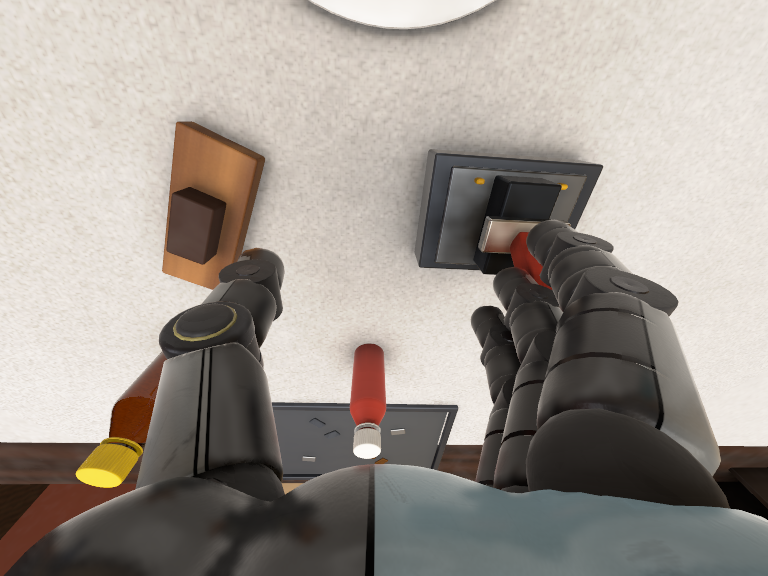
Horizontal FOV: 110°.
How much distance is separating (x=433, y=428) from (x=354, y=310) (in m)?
0.251

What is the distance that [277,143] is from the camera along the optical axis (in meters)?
0.207

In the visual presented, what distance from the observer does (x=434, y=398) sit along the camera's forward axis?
376 mm

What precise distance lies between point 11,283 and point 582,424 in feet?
1.482

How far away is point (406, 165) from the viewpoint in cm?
21.8

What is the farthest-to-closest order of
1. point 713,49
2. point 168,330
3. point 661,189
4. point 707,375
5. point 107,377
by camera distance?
point 707,375 → point 107,377 → point 661,189 → point 713,49 → point 168,330

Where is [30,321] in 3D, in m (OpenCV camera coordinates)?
(-0.375, 0.036, 0.287)

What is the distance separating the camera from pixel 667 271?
27.9 centimetres

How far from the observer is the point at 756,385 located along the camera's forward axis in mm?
383

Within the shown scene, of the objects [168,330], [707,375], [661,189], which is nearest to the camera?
[168,330]

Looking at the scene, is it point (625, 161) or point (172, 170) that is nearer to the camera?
point (172, 170)

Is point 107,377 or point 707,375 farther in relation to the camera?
point 707,375

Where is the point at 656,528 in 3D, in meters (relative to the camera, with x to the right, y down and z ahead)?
(0.029, 0.026, 0.029)

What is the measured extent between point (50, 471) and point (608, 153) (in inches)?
35.14

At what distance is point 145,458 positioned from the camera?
63mm

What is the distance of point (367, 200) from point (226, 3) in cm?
14.6

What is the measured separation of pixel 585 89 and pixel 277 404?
45.2cm

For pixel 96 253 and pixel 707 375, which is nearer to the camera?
pixel 96 253

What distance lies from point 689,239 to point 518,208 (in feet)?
0.719

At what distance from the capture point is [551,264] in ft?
0.378

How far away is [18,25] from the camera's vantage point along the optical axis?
0.169m

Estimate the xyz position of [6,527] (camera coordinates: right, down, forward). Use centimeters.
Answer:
(-238.7, 151.4, 171.2)

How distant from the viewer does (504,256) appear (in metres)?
0.199
